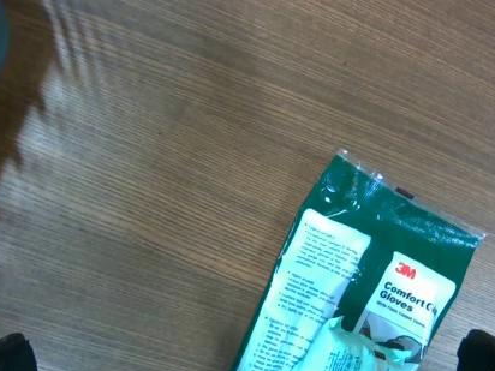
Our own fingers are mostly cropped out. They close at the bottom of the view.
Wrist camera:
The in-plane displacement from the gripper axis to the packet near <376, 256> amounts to 0.085 m to the right and 0.073 m down.
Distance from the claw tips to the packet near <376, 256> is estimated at 0.197 m.
